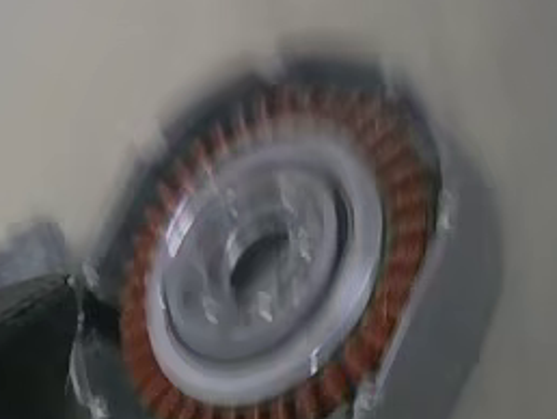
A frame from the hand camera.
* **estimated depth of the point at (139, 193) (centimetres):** 20.2
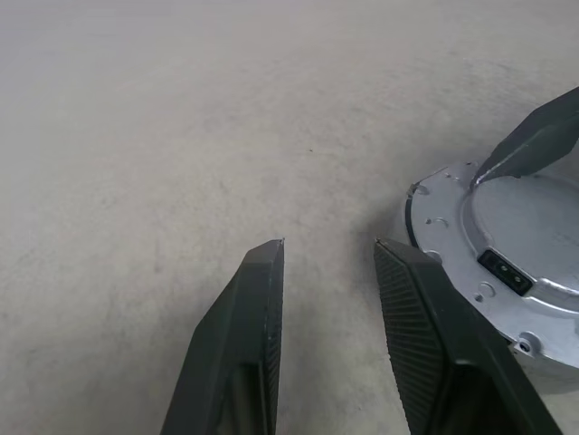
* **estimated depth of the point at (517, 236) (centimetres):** 12.3
